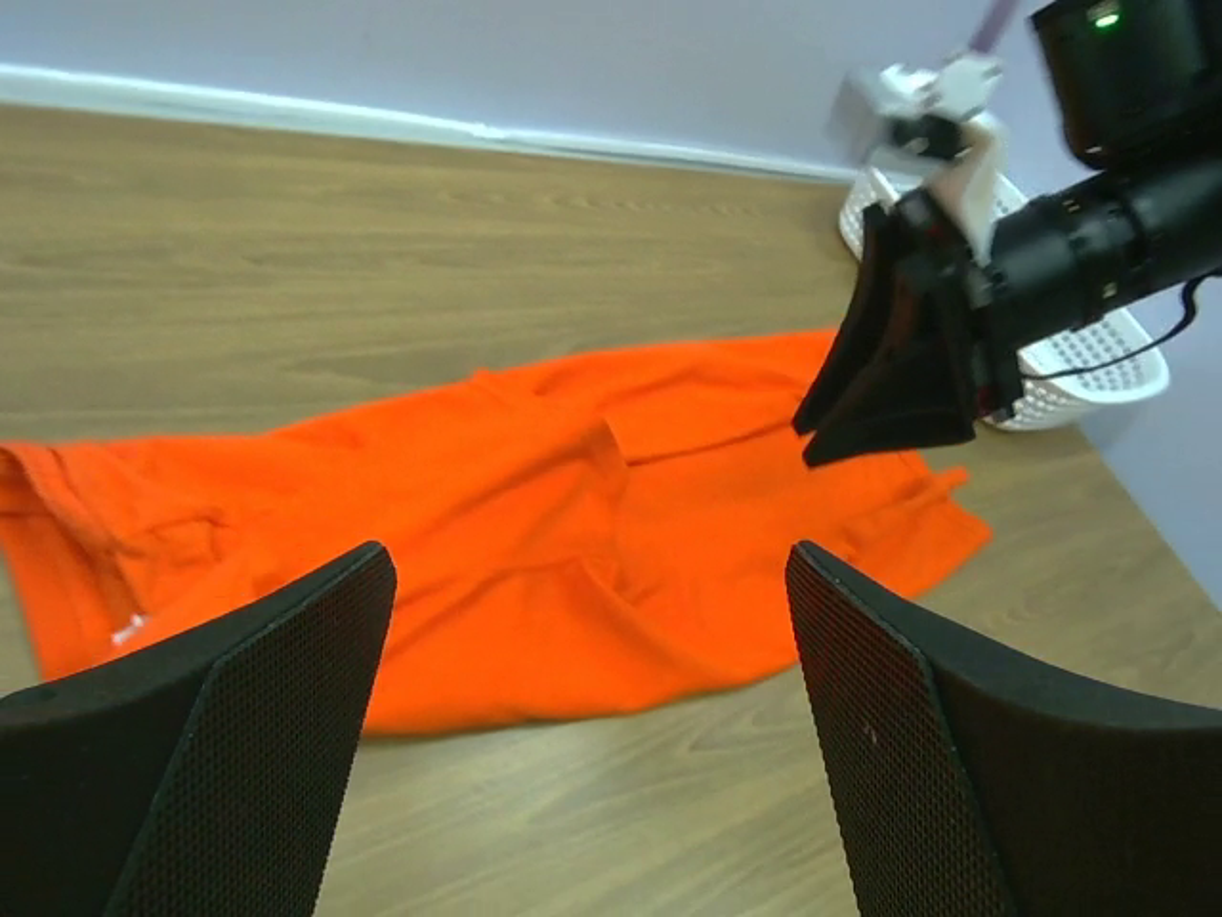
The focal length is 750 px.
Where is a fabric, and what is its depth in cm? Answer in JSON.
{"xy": [587, 516], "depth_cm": 46.1}
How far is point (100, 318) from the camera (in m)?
0.421
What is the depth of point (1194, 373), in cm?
70.6
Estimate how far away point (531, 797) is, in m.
0.366
